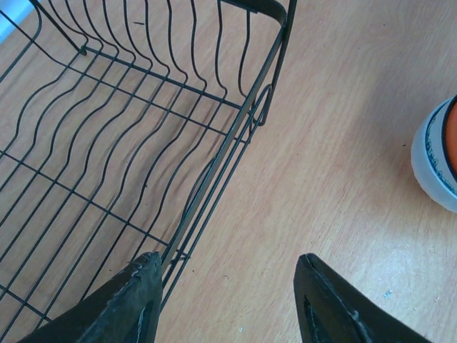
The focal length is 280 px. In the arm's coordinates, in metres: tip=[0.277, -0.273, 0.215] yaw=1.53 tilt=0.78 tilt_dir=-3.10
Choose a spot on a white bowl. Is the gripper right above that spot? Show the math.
White bowl: at (433, 175)
Where the gripper would land: (244, 265)
Offset right in the image ≈ 0.163 m
Offset up in the image ≈ 0.074 m
Image right, in the arm's axes = (cos(yaw), sin(yaw)) = (cos(1.53), sin(1.53)) = (0.041, 0.999)
Image up, in the arm's axes = (-sin(yaw), cos(yaw)) = (-0.999, 0.041)
Move = offset right · image right + offset up · image up = 0.163 · (0.041, 0.999) + 0.074 · (-0.999, 0.041) = (-0.067, 0.166) m
New position = tip + move = (0.277, -0.273) + (-0.067, 0.166) = (0.210, -0.107) m
Length of the move = √((-0.067)² + 0.166²) = 0.179 m
Lined up (within 0.02 m)? 0.179 ≥ 0.02, so no
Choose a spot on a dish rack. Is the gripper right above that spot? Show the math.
Dish rack: at (136, 101)
Where the gripper would land: (244, 265)
Offset right in the image ≈ -0.138 m
Offset up in the image ≈ 0.199 m
Image right, in the arm's axes = (cos(yaw), sin(yaw)) = (cos(1.53), sin(1.53)) = (0.041, 0.999)
Image up, in the arm's axes = (-sin(yaw), cos(yaw)) = (-0.999, 0.041)
Move = offset right · image right + offset up · image up = -0.138 · (0.041, 0.999) + 0.199 · (-0.999, 0.041) = (-0.204, -0.130) m
New position = tip + move = (0.277, -0.273) + (-0.204, -0.130) = (0.073, -0.403) m
Length of the move = √((-0.204)² + (-0.130)²) = 0.242 m
Lined up (within 0.02 m)? 0.242 ≥ 0.02, so no
